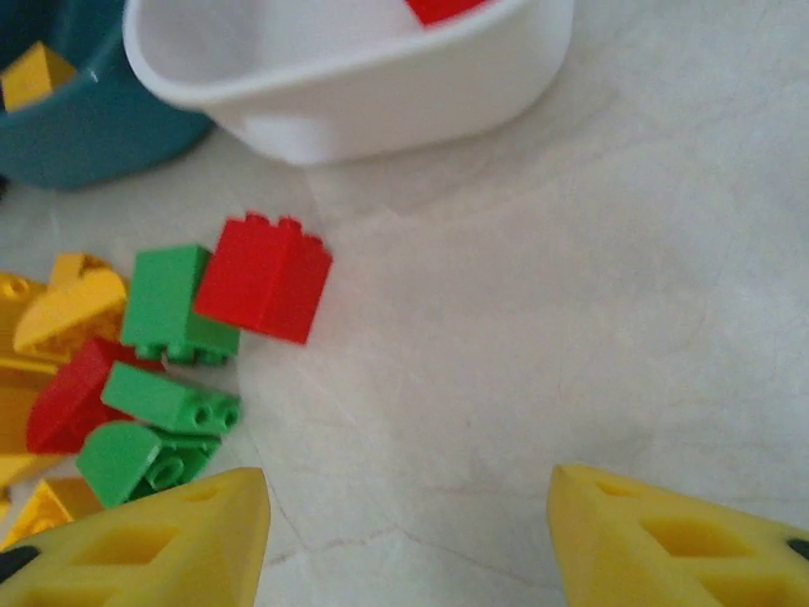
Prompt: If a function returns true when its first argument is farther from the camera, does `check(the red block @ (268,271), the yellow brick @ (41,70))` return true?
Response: no

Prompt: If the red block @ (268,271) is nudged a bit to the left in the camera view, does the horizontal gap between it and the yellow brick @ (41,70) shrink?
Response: yes

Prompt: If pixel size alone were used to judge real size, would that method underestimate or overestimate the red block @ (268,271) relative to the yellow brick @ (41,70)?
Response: overestimate

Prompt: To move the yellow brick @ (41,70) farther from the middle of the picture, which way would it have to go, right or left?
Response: left

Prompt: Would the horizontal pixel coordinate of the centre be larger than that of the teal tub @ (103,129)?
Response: yes

